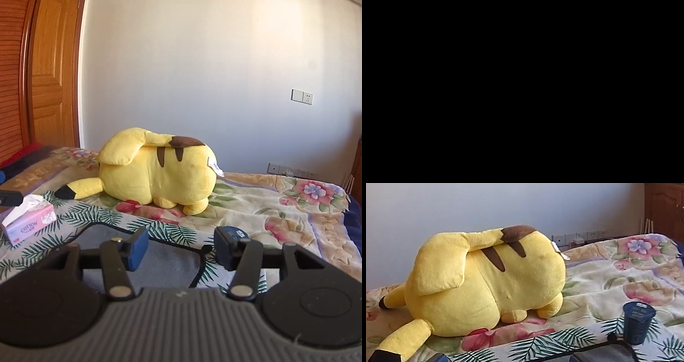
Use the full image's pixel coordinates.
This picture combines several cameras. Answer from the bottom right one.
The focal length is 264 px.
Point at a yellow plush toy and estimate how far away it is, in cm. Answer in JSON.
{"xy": [487, 282], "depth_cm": 56.5}
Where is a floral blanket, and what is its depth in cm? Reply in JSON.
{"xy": [649, 278], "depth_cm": 72.2}
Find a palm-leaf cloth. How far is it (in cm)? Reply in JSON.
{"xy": [543, 345], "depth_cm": 49.4}
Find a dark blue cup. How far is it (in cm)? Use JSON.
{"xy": [638, 322], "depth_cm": 43.6}
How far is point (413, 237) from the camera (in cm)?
143.2
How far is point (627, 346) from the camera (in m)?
0.447
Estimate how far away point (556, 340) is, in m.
0.505
